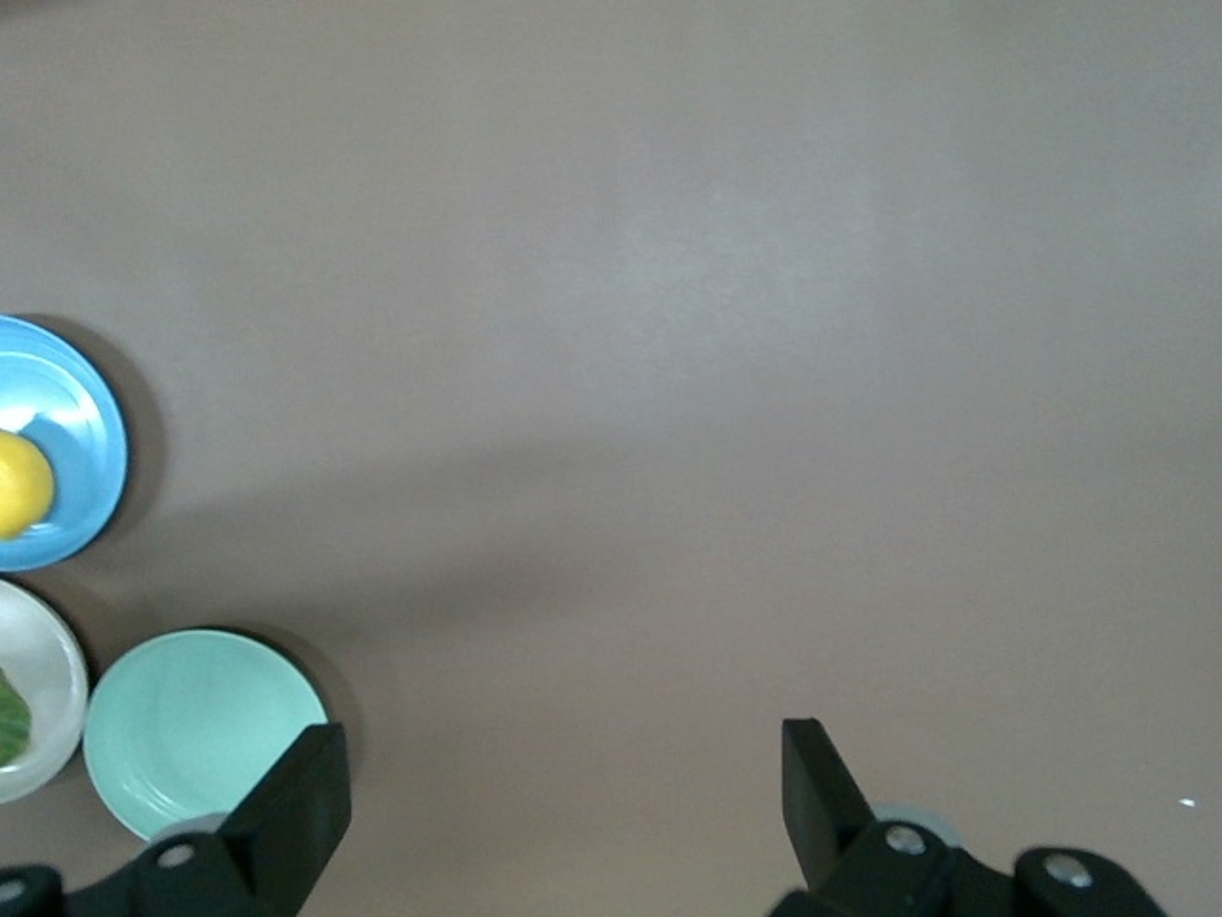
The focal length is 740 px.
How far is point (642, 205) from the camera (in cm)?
56.6
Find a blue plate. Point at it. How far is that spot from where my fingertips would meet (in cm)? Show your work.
Where the fingertips would meet: at (567, 730), depth ≈ 16.4 cm
Blue plate: at (58, 402), depth ≈ 57.5 cm
Forward = object depth - fingertip depth = 57.5 - 16.4 = 41.1 cm
Right of the fingertips ≈ -42.7 cm
Down from the fingertips ≈ -10.6 cm
Distance = sqrt(forward^2 + right^2 + down^2) = sqrt(41.1^2 + (-42.7)^2 + (-10.6)^2) = 60.2 cm
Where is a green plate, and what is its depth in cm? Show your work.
Position in the image: (197, 711)
Edge pixels: (103, 802), (267, 648)
Size in pixels = sqrt((267 - 103)^2 + (802 - 648)^2) = 225 px
Real size ≈ 18.7 cm
Distance from the camera = focal length * real size / size in pixels = 740 * 18.7 / 225 = 61.5 cm
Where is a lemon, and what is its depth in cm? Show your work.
Position in the image: (27, 482)
Edge pixels: (27, 440), (27, 528)
Size in pixels = 528 - 440 = 88 px
Real size ≈ 6.8 cm
Distance from the camera = focal length * real size / size in pixels = 740 * 6.8 / 88 = 57.2 cm
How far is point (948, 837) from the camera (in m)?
0.653
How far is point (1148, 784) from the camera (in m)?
0.648
